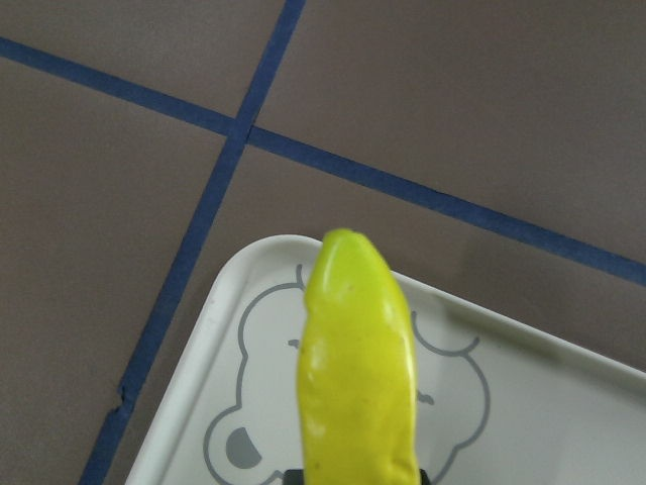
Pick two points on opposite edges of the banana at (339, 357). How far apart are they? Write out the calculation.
Real size ≈ 3.5 cm
Edge pixels: (299, 359), (413, 356)
Apparent size = √((413 − 299)² + (359 − 356)²) = 114 px
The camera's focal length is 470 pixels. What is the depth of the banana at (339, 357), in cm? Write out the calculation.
Depth = focal length × real size ÷ apparent size = 470 × 3.5 ÷ 114 = 14.4 cm
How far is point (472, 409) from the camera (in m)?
0.200
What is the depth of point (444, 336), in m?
0.206
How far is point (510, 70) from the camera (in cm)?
22.9
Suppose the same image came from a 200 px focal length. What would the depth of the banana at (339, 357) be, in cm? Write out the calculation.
Depth = focal length × real size ÷ apparent size = 200 × 3.5 ÷ 114 = 6.1 cm
